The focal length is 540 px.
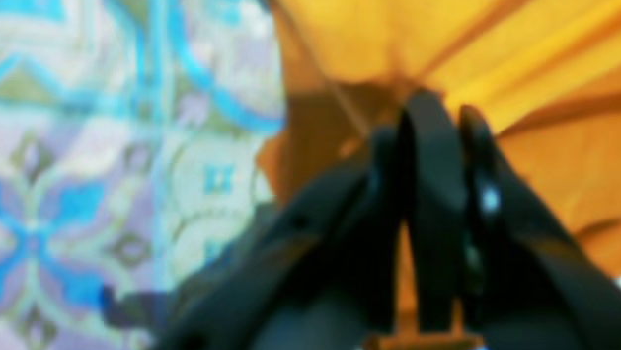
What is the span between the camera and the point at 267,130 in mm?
198

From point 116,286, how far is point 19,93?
0.073 m

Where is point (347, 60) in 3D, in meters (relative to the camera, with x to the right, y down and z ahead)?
(0.013, -0.038, 0.179)

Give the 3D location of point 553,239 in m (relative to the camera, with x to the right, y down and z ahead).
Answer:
(0.038, 0.010, 0.078)

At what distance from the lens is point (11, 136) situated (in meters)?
0.206

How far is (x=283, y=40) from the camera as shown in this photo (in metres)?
0.192

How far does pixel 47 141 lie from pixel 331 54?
101 mm

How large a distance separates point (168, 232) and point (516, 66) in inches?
5.40

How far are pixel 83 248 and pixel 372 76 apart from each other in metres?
0.118

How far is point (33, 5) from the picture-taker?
0.651ft

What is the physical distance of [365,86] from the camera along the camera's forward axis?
180mm

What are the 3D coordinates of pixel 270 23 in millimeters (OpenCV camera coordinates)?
(-13, -52, 193)

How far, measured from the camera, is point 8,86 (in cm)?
20.3

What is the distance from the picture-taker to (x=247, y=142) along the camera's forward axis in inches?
7.88

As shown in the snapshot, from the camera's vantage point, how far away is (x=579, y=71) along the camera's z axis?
0.178 m

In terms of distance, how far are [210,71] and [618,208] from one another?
15.7 centimetres

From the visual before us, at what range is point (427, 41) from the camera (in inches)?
7.08

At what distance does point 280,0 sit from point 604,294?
5.80 inches
